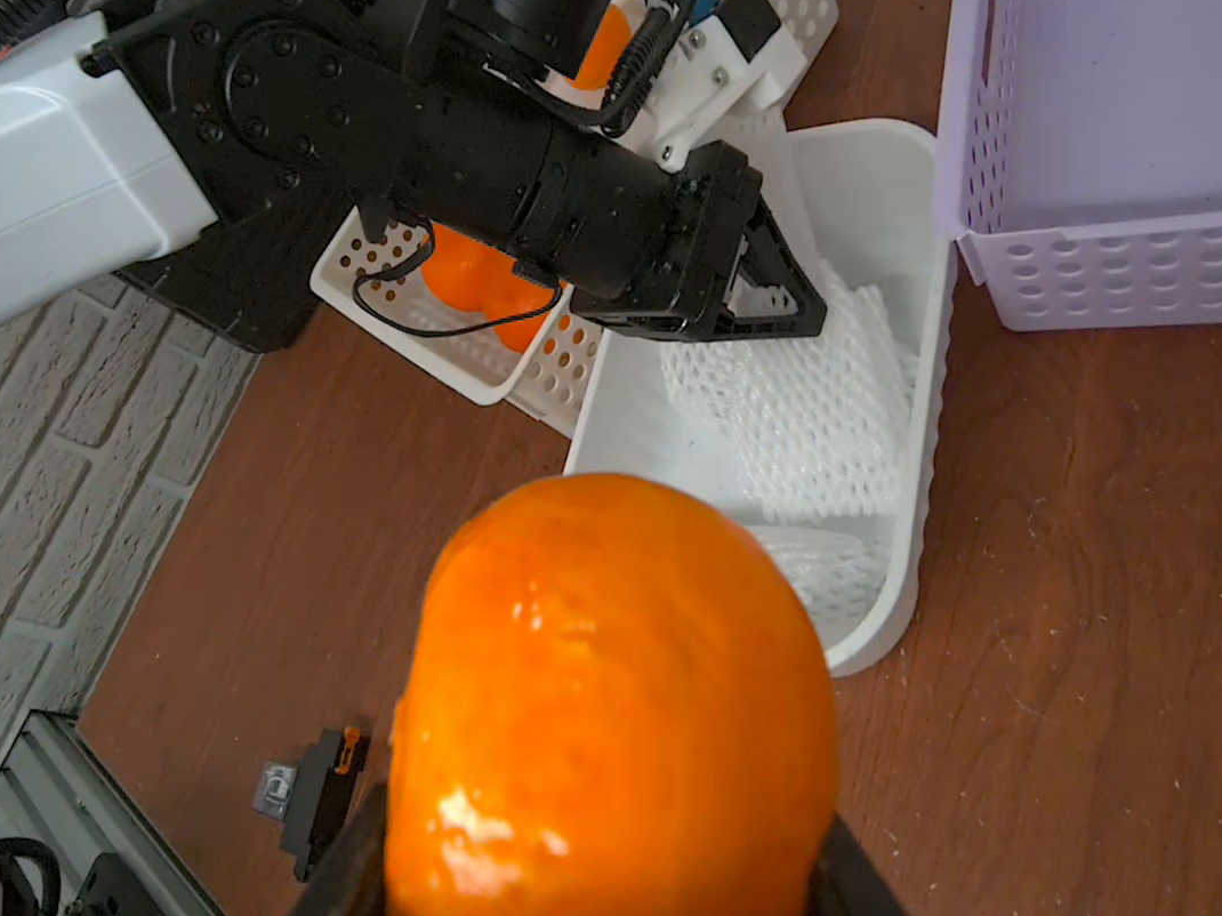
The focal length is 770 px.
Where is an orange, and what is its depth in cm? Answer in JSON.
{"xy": [614, 766], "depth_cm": 6.6}
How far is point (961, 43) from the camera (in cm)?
33.0
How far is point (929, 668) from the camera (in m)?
0.308
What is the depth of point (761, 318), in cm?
32.3
